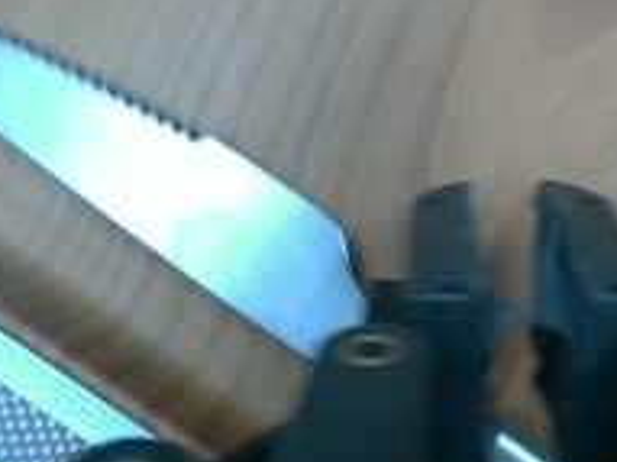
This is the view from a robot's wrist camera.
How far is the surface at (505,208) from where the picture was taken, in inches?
4.5 in.
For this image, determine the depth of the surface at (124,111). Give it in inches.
5.0 in.
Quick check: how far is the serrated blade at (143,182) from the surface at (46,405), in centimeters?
4.1 cm.
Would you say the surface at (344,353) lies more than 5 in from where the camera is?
No.
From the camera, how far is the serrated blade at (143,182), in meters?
0.125 m.
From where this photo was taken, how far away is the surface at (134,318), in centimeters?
12.2 cm.
